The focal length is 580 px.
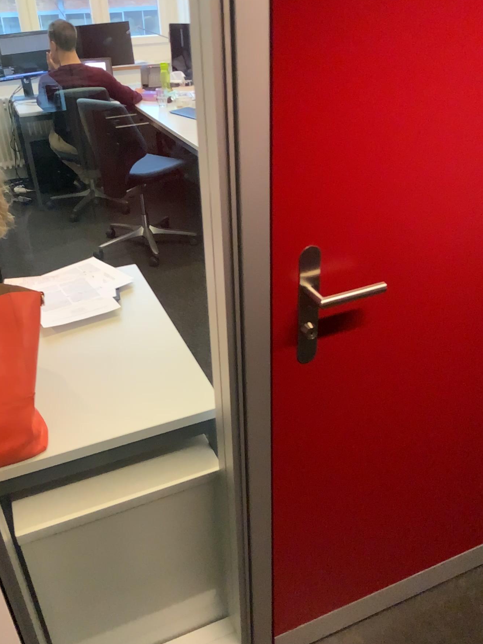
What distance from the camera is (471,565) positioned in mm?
1695

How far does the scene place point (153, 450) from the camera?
4.19 ft

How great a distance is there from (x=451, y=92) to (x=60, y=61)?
363 cm

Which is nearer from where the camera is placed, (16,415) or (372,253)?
(372,253)

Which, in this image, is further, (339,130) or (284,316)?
(284,316)

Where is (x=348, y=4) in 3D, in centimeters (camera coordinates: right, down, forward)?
(15, -44, 80)

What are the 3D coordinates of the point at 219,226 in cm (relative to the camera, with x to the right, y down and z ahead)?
(-3, -15, 89)

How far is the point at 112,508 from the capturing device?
1.19 meters

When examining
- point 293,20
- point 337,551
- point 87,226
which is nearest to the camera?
point 293,20

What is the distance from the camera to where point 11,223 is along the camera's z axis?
3.98m

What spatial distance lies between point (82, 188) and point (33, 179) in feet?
1.22

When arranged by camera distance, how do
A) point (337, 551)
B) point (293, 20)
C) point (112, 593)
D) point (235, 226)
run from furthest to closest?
1. point (337, 551)
2. point (112, 593)
3. point (235, 226)
4. point (293, 20)

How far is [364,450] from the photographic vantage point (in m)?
1.28

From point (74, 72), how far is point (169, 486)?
11.4 ft

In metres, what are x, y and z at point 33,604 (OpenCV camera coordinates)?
(-0.44, 0.59, 1.22)

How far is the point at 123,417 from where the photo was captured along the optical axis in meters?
1.23

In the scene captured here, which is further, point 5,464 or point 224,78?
point 5,464

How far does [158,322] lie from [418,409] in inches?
27.9

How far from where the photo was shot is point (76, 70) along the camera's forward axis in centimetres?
388

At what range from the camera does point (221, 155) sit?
32.7 inches

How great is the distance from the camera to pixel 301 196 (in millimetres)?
914

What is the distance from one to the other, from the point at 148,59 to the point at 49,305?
3.87 m

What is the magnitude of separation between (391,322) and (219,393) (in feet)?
1.18
